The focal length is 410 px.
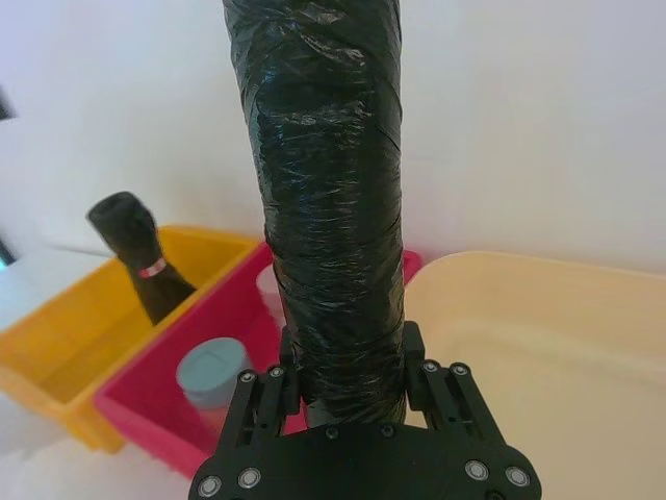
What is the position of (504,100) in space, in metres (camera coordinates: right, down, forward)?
(0.120, -0.106, 0.288)

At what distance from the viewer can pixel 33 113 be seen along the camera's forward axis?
53.1 cm

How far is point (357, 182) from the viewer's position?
108 mm

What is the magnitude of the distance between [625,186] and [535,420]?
17.9 centimetres

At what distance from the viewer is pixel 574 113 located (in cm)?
27.1

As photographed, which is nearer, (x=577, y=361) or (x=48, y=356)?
(x=577, y=361)

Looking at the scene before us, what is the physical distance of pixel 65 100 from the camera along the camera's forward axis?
494 millimetres

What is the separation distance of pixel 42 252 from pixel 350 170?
0.789 m

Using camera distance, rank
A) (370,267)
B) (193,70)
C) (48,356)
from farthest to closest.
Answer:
(48,356) > (193,70) > (370,267)

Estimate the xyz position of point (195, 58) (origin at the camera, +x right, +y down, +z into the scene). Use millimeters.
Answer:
(-133, -181, 386)

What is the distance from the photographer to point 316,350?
138mm

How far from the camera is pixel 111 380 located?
314 mm

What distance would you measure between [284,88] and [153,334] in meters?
0.315

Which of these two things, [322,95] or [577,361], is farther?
[577,361]

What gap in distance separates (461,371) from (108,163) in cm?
53.4

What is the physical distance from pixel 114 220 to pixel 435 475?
14.15 inches

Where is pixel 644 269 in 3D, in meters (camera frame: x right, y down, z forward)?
(0.241, 0.015, 0.315)

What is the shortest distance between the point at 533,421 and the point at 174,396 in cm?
29.2

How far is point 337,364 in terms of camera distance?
0.455ft

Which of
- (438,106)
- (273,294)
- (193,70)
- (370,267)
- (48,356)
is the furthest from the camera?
(48,356)

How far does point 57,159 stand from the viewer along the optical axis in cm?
56.8

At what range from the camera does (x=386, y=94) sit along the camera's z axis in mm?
102

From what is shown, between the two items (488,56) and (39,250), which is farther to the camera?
(39,250)
